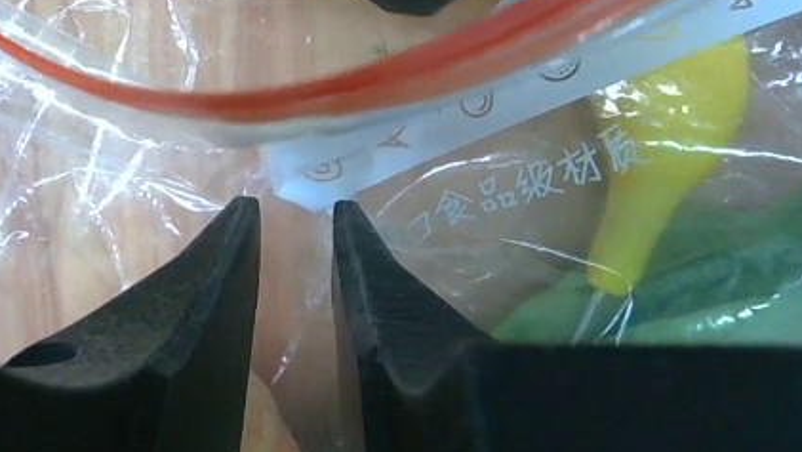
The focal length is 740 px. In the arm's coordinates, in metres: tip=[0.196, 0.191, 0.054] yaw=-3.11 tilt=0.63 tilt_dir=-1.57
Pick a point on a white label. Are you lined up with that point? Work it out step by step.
White label: at (317, 172)
Spot straight below the gripper: (295, 164)
Error right in the picture ≈ 0.005 m
Error up in the picture ≈ -0.002 m
Picture right, in the arm's axes = (cos(yaw), sin(yaw)) = (cos(-3.11), sin(-3.11)) = (-1.000, -0.032)
Picture up, in the arm's axes = (-sin(yaw), cos(yaw)) = (0.032, -1.000)
Move = error right × picture right + error up × picture up = 0.005 × (-1.000, -0.032) + (-0.002) × (0.032, -1.000) = (-0.005, 0.002) m
Target = tip + move = (0.196, 0.191) + (-0.005, 0.002) = (0.191, 0.193) m
Distance to move = √((-0.005)² + 0.002²) = 0.005 m
Lined up (within 0.02 m)? 0.005 < 0.02, so yes
